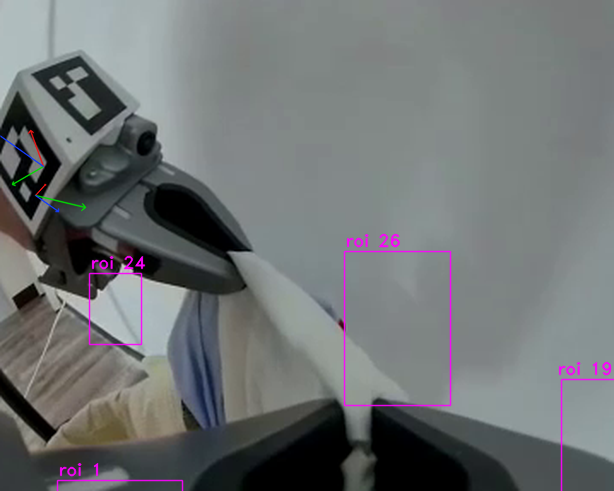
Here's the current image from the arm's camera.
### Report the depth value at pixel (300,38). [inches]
8.9 in

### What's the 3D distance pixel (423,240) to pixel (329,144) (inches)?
5.4 in

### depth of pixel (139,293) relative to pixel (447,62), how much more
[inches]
16.9 in

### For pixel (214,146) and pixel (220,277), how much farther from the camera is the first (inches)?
6.3 in

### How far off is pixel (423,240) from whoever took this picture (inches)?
9.7 in

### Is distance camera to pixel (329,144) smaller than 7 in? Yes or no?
no

